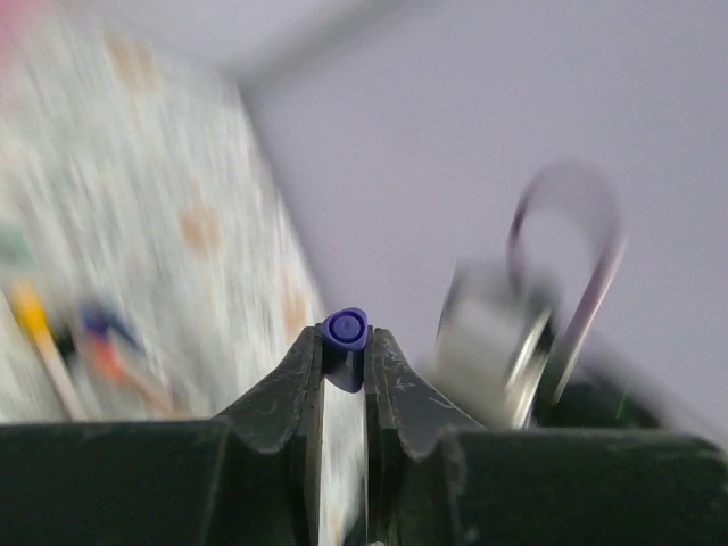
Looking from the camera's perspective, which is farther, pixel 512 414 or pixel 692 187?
pixel 692 187

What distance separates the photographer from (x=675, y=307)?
2.059ft

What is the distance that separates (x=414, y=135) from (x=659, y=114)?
0.321 m

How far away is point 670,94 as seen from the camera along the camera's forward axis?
62.4cm

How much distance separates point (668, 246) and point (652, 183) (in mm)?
83

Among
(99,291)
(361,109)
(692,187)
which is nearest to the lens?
(99,291)

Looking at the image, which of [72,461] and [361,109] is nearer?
[72,461]

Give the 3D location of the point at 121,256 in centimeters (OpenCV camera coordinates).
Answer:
(-22.1, -1.5, 44.1)

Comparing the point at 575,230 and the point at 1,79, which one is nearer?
the point at 1,79

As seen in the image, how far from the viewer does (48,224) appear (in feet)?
1.256

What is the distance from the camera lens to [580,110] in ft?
2.166

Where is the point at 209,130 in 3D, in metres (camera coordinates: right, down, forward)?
(-0.221, -0.204, 0.698)

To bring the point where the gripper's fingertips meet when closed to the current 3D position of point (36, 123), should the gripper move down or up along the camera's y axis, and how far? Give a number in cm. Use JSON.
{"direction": "up", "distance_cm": 15.0}

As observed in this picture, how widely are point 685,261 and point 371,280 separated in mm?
421

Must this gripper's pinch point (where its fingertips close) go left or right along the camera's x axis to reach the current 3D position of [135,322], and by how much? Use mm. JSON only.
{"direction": "left", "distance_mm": 195}

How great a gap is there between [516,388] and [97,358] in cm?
31.1

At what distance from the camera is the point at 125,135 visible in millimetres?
519

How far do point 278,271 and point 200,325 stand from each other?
0.705ft

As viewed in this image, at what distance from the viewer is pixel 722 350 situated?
0.611m

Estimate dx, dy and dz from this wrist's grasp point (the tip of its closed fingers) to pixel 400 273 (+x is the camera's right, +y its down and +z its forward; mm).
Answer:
(60, -19, 594)

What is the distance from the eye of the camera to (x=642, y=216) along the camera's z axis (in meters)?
0.639

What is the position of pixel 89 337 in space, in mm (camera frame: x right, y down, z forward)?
(-213, 50, 373)

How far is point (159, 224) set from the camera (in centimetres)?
50.9

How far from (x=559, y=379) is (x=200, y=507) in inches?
13.66

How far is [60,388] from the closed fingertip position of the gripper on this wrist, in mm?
279

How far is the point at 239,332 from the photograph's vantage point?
0.556 meters

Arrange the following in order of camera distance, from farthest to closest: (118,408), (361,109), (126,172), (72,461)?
(361,109) → (126,172) → (118,408) → (72,461)
